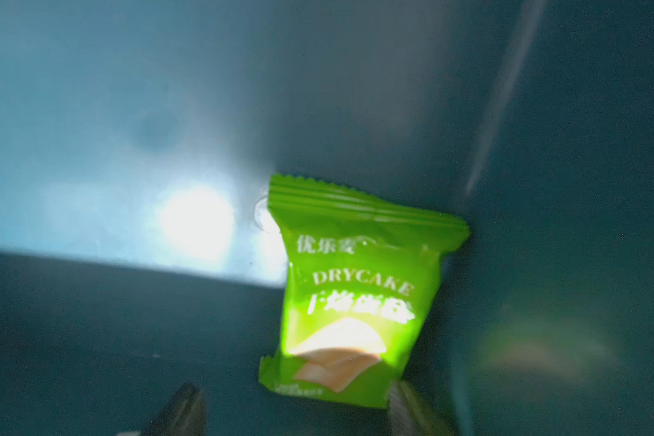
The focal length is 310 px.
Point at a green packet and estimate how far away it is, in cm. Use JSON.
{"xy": [365, 248], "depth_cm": 9.2}
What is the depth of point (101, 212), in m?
0.106
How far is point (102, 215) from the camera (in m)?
0.106
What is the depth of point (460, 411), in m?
0.096
